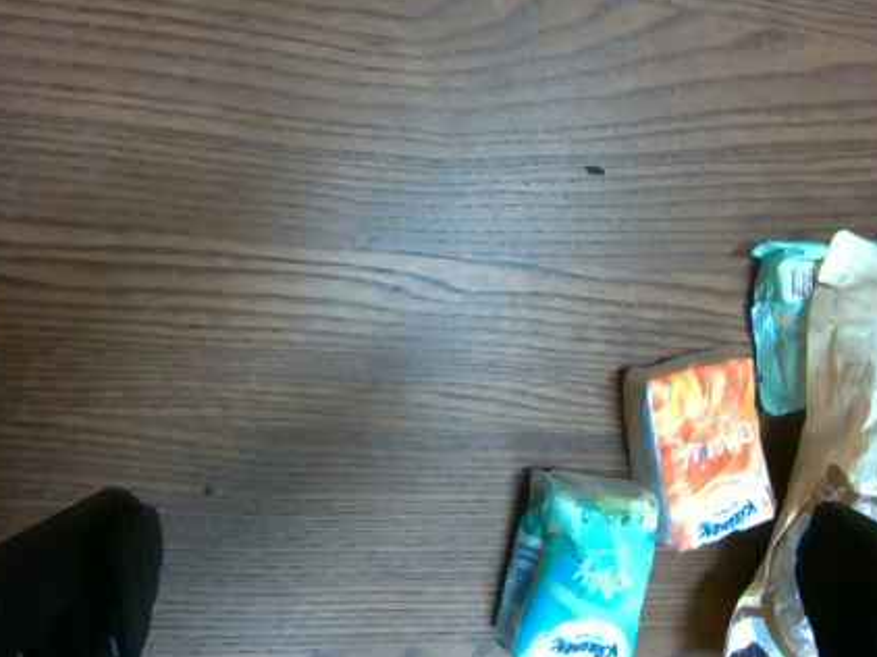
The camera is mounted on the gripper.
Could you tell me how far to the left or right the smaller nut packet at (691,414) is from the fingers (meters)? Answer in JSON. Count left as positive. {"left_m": -0.089}
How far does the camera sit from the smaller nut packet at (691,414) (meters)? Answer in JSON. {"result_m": 0.277}
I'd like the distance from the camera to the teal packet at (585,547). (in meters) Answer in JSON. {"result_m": 0.258}
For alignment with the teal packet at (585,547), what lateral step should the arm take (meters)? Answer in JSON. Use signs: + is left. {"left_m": -0.043}
